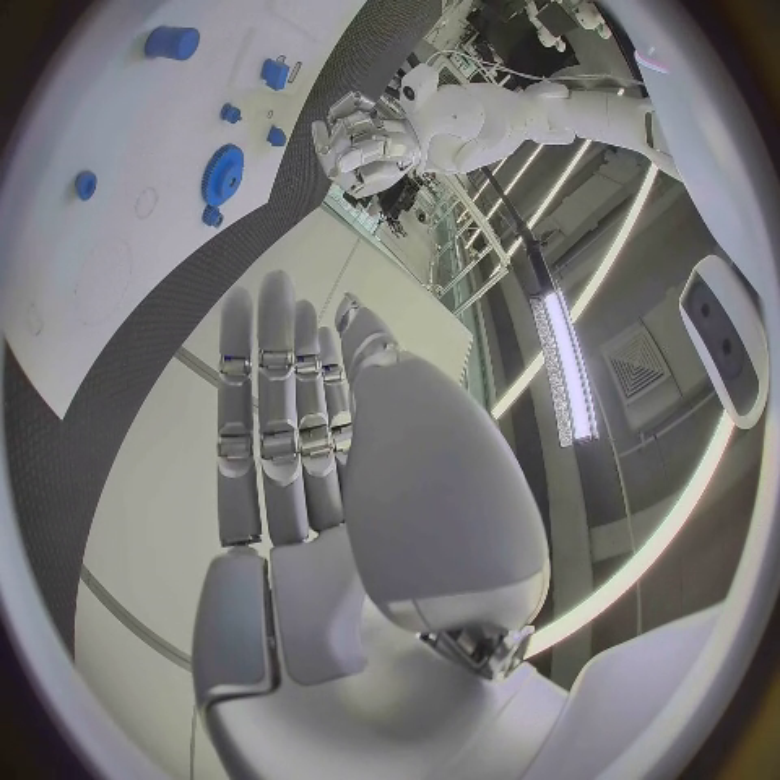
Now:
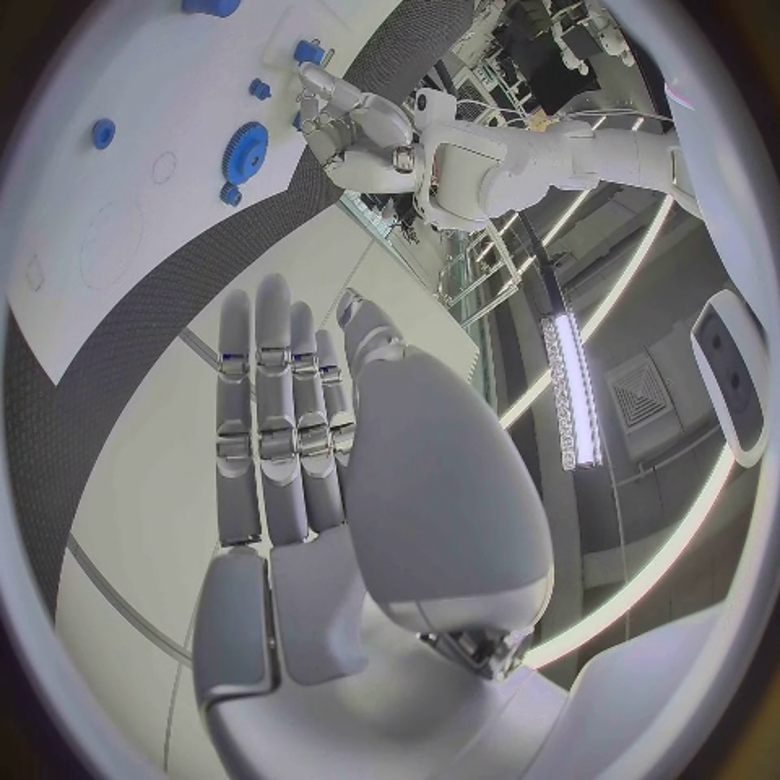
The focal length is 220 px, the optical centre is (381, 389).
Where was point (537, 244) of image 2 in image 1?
[521, 226]
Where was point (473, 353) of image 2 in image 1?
[467, 340]
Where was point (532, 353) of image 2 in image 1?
[527, 333]
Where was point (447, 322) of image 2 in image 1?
[439, 311]
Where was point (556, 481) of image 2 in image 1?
[556, 458]
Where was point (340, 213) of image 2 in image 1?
[325, 215]
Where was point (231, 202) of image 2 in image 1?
[213, 223]
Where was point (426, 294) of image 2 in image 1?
[417, 286]
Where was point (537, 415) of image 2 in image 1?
[535, 393]
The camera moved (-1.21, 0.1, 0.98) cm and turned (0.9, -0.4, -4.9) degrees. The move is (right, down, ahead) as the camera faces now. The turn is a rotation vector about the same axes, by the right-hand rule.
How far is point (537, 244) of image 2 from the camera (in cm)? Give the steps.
Match in image 1: (521, 226)
Lens distortion: too large to triangulate
Estimated depth ≈ 57.6 cm
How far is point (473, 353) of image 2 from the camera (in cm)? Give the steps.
Match in image 1: (467, 340)
Lens distortion: small
With the camera's turn undone = (467, 340) rotated by (-0.9, 0.4, 4.9) degrees = (472, 351)
Parallax in y = 351 − 353 = -2 px, too small to triangulate
Estimated depth ≈ 148.5 cm
